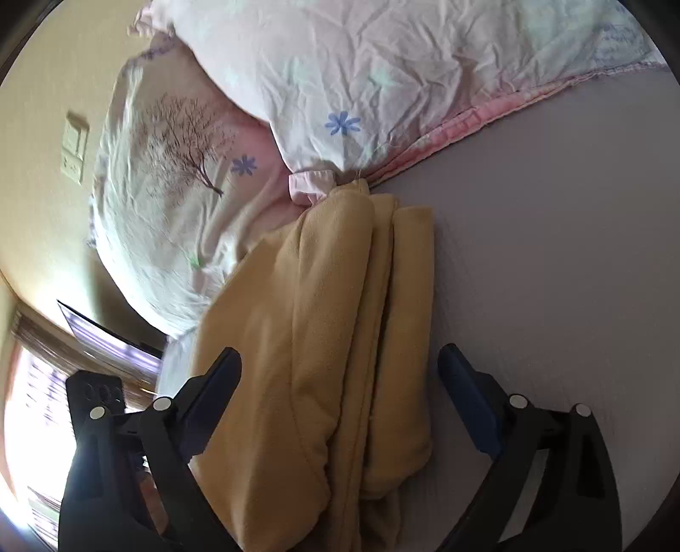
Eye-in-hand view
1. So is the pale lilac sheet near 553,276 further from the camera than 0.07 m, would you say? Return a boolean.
True
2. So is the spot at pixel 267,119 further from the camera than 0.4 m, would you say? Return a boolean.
False
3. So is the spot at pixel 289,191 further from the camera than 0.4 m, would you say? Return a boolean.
False
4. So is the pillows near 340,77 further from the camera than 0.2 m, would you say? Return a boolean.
False
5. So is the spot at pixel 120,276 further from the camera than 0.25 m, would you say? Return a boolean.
True
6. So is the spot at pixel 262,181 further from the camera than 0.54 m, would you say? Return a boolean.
False
